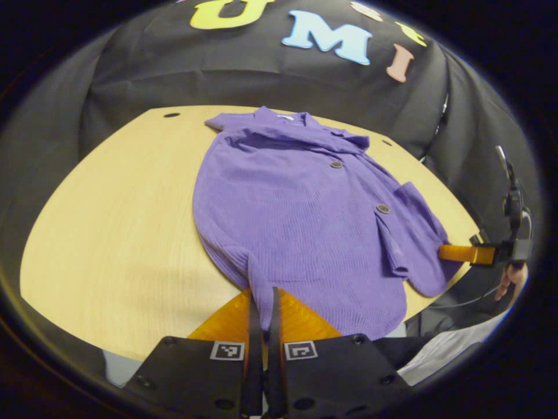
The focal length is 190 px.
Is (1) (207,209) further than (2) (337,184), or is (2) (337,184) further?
(2) (337,184)

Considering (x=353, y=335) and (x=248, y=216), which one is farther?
(x=248, y=216)

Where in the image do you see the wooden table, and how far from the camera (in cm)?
(125, 233), 15.5 cm

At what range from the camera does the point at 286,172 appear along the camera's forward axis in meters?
0.28

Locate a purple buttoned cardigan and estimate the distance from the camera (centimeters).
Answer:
(299, 220), 21.2 centimeters

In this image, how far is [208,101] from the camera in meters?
0.59

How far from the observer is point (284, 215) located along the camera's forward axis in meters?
0.22

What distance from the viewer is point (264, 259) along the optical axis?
0.17m

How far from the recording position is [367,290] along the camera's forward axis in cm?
15.6

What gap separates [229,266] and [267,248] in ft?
0.14

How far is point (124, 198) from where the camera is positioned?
0.19 metres

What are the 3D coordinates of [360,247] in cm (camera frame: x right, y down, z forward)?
(9.4, 4.9, 19.5)

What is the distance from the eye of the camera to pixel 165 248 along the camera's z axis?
15.7cm

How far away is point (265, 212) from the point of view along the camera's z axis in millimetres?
216

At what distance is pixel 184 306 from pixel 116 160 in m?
0.33

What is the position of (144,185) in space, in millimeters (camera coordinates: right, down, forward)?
(-192, -41, 215)

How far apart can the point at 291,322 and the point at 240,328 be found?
0.099ft

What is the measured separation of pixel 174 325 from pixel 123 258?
0.312 ft

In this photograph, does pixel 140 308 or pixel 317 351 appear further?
pixel 140 308
